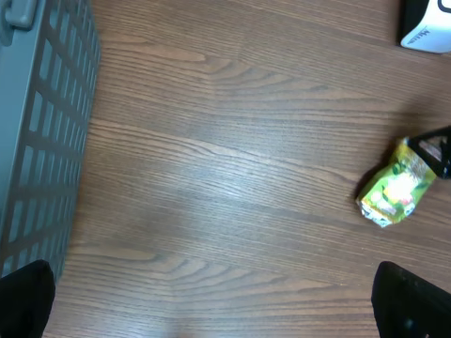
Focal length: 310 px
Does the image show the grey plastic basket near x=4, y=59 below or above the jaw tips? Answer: Above
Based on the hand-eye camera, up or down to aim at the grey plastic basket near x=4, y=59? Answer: Up
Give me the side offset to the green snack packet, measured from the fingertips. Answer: Right by 246 millimeters
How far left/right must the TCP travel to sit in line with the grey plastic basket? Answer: Left by 117 millimeters
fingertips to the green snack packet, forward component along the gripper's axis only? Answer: Approx. 285 millimeters
